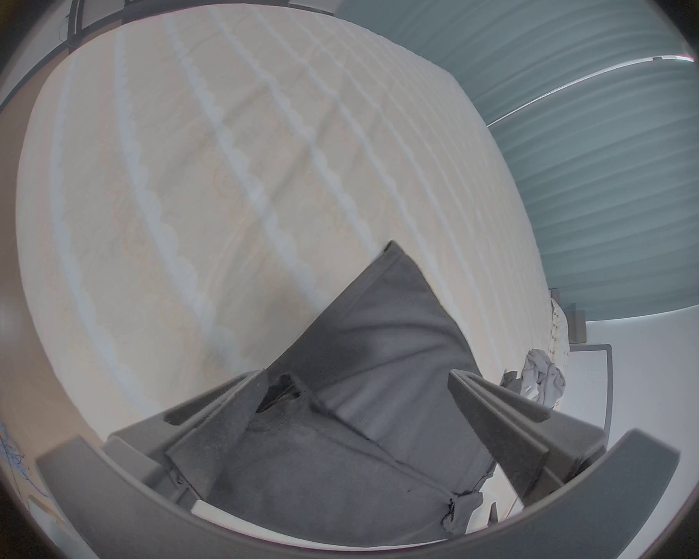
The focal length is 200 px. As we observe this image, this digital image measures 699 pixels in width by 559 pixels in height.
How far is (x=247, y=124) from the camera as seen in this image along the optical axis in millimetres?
146

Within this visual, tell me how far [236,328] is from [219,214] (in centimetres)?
8.5

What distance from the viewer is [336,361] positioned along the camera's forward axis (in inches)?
6.33

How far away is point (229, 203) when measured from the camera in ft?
0.446

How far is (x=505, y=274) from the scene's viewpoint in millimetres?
422

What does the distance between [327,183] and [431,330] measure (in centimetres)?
19.8

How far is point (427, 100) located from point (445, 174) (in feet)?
0.824

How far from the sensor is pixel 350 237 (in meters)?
0.191

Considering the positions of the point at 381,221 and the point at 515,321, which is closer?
the point at 381,221

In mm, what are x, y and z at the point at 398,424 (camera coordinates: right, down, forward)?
(52, 157, 184)

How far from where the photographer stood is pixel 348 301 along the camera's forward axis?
0.176 m

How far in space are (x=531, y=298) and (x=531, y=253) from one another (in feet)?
0.942

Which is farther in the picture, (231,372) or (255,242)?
(255,242)

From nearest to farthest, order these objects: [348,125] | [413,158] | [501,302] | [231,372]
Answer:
[231,372], [348,125], [413,158], [501,302]

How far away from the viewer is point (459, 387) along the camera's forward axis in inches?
3.12

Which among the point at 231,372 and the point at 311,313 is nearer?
the point at 231,372

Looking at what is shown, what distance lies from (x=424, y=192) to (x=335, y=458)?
0.340m

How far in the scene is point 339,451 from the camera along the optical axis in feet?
0.482

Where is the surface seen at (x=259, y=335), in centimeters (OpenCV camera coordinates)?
(-6.6, 4.1, 13.7)

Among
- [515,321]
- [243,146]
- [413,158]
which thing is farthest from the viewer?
[515,321]

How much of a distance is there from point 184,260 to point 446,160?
441 millimetres

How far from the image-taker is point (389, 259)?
8.00 inches

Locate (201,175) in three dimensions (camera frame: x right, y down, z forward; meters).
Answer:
(-0.116, -0.081, 0.124)
